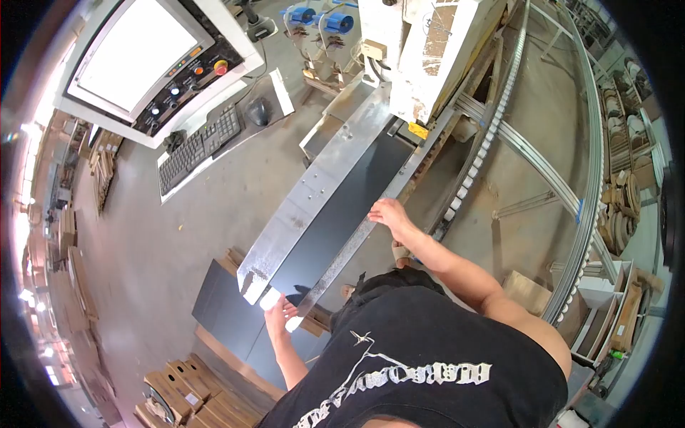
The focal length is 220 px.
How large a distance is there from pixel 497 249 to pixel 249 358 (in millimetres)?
1991

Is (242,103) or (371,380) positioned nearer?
(371,380)

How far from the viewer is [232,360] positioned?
1319 mm

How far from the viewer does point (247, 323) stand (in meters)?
1.24

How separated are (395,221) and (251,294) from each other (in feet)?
1.59

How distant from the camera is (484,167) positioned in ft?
4.62

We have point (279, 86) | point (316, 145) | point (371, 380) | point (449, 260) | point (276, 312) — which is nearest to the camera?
point (371, 380)

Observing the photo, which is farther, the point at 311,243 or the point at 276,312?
the point at 311,243

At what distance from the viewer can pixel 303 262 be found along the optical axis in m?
0.60

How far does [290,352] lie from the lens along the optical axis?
429 millimetres

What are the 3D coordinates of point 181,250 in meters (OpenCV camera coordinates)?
(-1.639, 0.334, 1.747)

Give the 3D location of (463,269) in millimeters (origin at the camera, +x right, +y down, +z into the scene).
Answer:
(245, 108, 396)

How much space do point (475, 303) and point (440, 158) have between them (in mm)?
1446

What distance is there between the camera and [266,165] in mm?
1656

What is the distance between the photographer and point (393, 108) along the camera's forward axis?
0.54 meters

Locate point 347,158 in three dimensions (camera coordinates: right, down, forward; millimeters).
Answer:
(8, -169, 620)

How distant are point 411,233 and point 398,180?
0.21 metres

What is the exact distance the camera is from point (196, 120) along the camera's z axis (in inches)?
24.22

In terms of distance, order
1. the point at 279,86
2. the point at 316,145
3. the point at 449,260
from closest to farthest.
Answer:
the point at 449,260 < the point at 279,86 < the point at 316,145

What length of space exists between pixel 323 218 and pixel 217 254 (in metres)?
1.51

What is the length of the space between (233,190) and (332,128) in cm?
115.4

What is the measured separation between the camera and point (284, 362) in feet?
1.33
